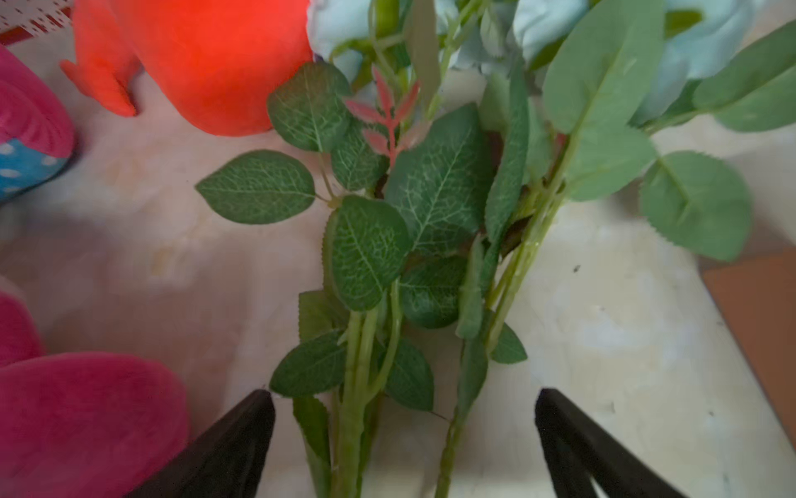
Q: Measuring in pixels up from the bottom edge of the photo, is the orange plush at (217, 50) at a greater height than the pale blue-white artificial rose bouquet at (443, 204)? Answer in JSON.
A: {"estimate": "yes"}
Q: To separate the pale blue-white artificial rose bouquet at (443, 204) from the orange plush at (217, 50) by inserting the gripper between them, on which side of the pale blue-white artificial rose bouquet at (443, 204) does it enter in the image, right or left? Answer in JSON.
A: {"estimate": "left"}
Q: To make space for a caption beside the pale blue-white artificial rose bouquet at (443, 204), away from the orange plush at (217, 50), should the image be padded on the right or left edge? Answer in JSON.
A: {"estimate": "right"}
